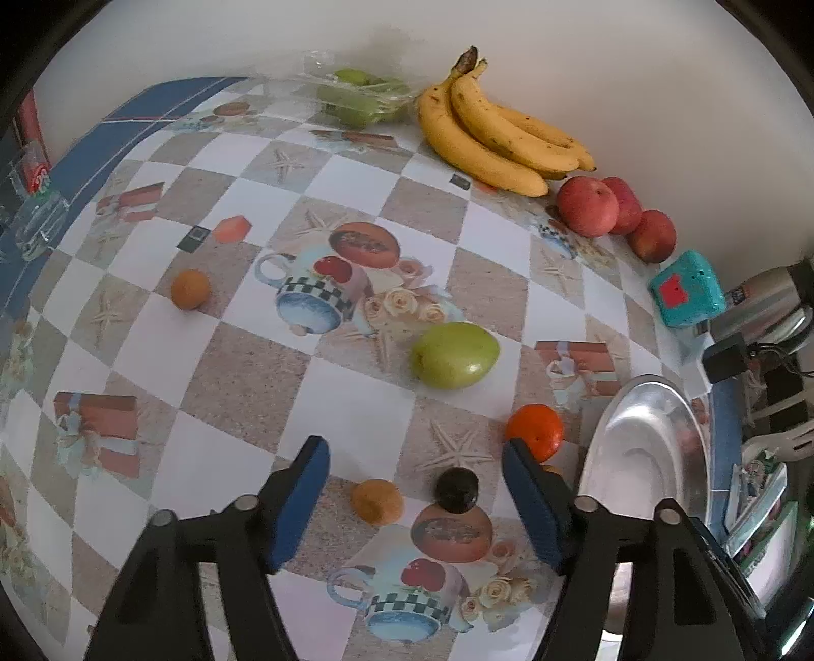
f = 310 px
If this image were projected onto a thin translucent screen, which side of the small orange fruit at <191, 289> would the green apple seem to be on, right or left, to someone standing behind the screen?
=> left
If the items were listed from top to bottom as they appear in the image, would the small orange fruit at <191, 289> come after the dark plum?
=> no
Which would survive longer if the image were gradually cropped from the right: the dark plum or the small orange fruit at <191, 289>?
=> the small orange fruit
